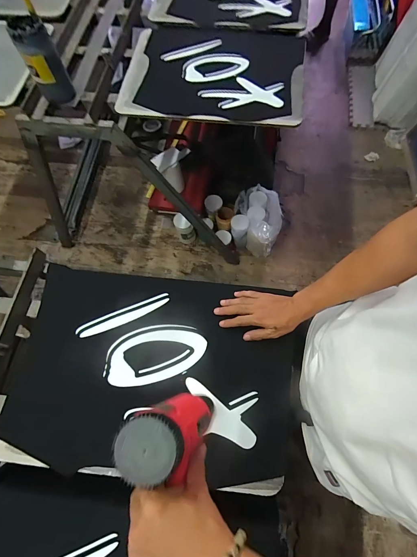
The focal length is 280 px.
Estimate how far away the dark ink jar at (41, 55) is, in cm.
81.1
